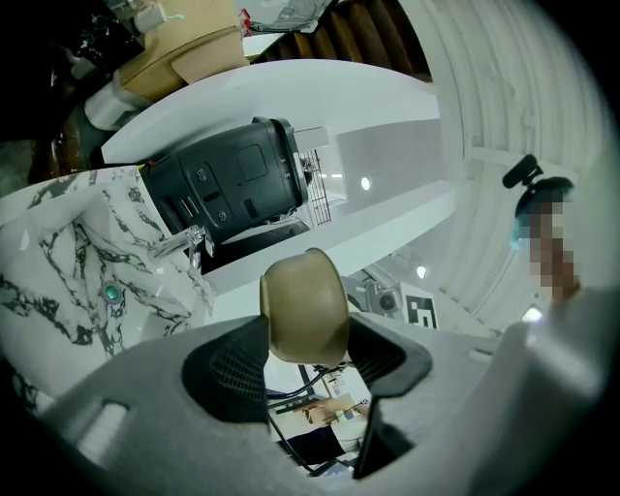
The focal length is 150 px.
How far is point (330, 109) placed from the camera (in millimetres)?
1073

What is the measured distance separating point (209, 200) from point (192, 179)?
0.133 metres

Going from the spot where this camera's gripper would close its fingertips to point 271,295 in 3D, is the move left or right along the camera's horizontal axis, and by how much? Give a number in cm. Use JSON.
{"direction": "left", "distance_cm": 3.7}

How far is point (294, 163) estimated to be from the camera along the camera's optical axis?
678 millimetres

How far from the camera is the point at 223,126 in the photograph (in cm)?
73.8

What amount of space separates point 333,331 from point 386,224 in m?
0.690

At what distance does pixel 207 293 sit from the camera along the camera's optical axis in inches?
15.91

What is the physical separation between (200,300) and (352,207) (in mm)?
5964

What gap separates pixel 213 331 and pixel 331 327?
0.265 feet

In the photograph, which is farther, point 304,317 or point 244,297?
point 244,297

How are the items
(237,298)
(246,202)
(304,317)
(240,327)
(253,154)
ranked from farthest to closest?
(246,202)
(253,154)
(237,298)
(304,317)
(240,327)

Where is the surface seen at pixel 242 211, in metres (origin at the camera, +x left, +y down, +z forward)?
(0.365, -0.178, 0.745)

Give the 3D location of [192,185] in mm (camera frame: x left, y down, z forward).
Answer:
(567, -285, 566)

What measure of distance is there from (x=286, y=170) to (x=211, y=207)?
0.435 meters

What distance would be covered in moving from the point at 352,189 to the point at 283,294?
594.6cm

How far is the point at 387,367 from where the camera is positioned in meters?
0.062

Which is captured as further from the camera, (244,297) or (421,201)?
(421,201)

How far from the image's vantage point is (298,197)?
0.834m

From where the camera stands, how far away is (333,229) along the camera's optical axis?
0.745 m

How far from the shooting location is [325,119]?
4.653ft

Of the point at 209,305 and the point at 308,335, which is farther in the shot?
the point at 209,305

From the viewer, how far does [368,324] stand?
8.7cm

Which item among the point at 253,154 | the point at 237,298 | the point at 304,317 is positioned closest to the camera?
the point at 304,317

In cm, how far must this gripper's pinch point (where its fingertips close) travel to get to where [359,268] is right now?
67.8

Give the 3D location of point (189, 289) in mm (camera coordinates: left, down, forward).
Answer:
(368, 138, 363)

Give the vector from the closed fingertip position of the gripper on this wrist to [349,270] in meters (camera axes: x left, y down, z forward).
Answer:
(-0.190, 0.080, 0.600)

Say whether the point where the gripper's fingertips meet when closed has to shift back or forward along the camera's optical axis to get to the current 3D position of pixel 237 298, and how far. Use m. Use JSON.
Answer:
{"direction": "forward", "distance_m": 0.443}
